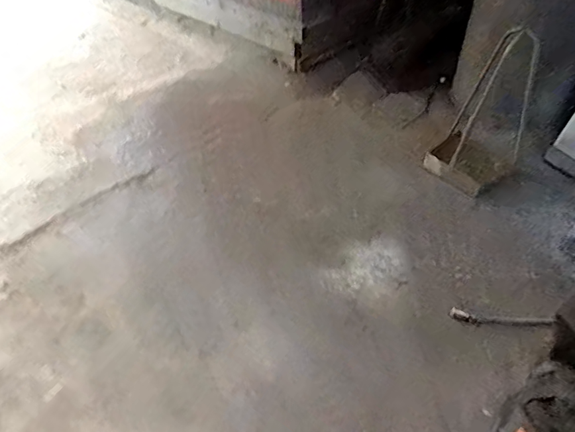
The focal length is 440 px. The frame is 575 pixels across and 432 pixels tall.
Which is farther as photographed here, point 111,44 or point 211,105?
point 111,44

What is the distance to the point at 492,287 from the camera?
1.267 m

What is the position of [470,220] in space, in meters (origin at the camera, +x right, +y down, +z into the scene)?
(0.618, 0.017, 1.500)

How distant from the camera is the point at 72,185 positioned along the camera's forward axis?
1.633 meters

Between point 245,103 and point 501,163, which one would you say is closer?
point 501,163

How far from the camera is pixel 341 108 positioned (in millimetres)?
1919

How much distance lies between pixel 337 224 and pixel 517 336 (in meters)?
0.631

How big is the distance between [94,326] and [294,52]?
140.5 cm

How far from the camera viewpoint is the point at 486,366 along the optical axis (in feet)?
3.641

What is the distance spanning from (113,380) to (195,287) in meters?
0.317

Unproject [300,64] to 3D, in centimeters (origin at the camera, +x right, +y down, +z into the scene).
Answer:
(6.0, -70.2, 205.5)

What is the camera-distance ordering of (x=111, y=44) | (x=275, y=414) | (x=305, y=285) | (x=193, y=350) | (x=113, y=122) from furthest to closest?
(x=111, y=44) → (x=113, y=122) → (x=305, y=285) → (x=193, y=350) → (x=275, y=414)

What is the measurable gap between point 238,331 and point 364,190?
0.691 meters

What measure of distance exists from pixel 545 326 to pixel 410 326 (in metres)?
0.356

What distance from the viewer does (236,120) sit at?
2.042m

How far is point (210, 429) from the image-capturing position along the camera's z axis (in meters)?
1.030

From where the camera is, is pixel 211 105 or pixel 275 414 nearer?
pixel 275 414

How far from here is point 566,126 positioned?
154.0cm

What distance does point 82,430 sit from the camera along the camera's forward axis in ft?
3.408

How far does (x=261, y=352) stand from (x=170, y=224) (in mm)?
557

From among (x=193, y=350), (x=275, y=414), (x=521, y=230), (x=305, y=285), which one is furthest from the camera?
(x=521, y=230)

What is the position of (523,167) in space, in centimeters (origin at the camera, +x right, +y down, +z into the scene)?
(83.4, -17.0, 156.5)

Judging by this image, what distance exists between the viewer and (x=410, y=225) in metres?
1.493
